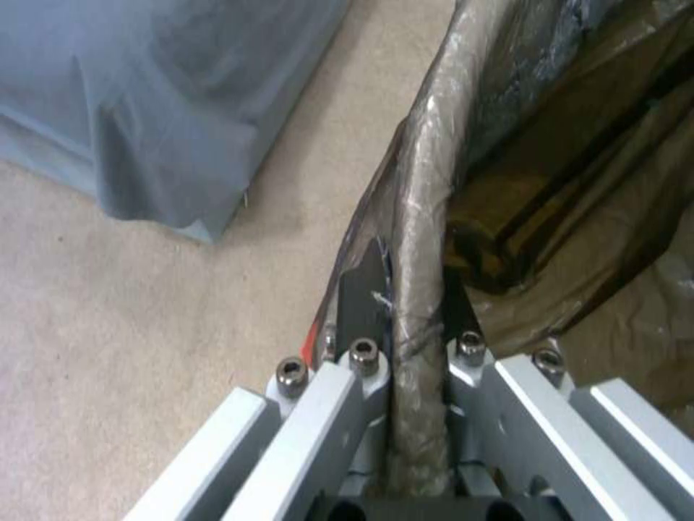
Q: Which is farther from the spot the photo was taken from, the point at 53,220 or the point at 59,385? Tell me briefly.
A: Looks like the point at 53,220.
Q: What distance separates the point at 24,37 from the point at 53,220, in mm? Tell me briefly.
A: Roughly 405 mm in a straight line.
Q: Compare the depth of the point at 47,85 and the point at 298,290. Which is farther? Tell me briefly.
A: The point at 298,290.
